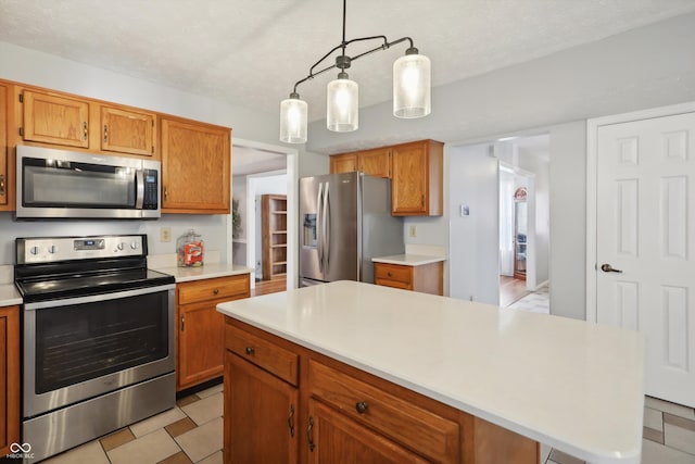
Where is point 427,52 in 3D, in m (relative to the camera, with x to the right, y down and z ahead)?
(0.55, -1.24, 2.41)

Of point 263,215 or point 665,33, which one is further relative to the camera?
point 263,215

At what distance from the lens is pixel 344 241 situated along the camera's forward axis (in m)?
3.52

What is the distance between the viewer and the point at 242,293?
285 cm

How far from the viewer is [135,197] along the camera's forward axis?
249 cm

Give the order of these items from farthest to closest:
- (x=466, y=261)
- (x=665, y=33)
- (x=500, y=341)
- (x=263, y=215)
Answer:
(x=263, y=215) > (x=466, y=261) > (x=665, y=33) > (x=500, y=341)

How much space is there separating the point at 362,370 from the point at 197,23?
215cm

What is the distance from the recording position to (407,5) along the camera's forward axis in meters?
1.88

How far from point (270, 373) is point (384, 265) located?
2.22 m

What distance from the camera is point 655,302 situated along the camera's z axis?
2543 mm

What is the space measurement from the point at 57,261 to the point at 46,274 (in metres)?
0.10

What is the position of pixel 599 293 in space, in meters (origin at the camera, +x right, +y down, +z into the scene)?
(2.01, 0.49, 2.77)

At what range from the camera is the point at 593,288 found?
9.16ft

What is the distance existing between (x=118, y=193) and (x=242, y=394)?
68.6 inches

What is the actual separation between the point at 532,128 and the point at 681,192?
3.68ft

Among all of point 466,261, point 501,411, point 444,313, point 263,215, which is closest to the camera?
point 501,411

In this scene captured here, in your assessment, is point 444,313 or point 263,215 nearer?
point 444,313

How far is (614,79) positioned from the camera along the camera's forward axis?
7.30ft

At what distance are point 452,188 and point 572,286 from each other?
146 cm

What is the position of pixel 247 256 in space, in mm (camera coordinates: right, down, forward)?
(-1997, 497, 6930)

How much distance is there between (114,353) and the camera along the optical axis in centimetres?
213

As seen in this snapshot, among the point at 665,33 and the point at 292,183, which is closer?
the point at 665,33

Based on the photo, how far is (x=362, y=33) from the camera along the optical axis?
2.14m
